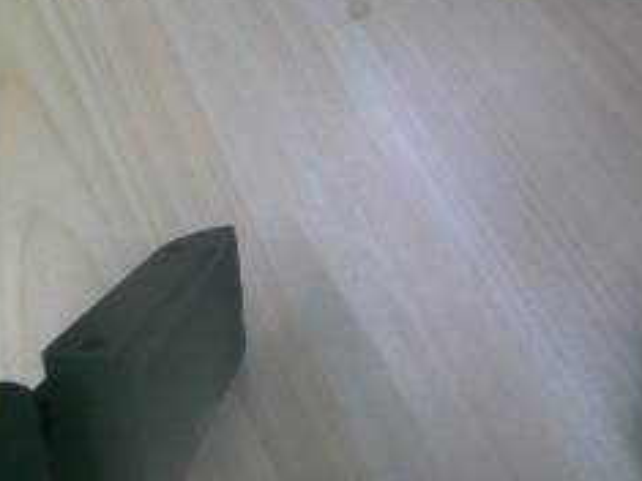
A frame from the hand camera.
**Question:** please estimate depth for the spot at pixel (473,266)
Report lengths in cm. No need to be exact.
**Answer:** 11 cm.

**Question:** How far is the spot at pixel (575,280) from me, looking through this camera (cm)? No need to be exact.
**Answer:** 10 cm.

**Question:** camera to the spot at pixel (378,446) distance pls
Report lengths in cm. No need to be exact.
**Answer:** 10 cm.

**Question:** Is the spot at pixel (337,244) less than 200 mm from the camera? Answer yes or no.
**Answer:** Yes.

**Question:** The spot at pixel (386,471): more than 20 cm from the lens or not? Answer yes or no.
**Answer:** No.

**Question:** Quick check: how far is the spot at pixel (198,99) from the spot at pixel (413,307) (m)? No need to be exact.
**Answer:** 0.07 m.

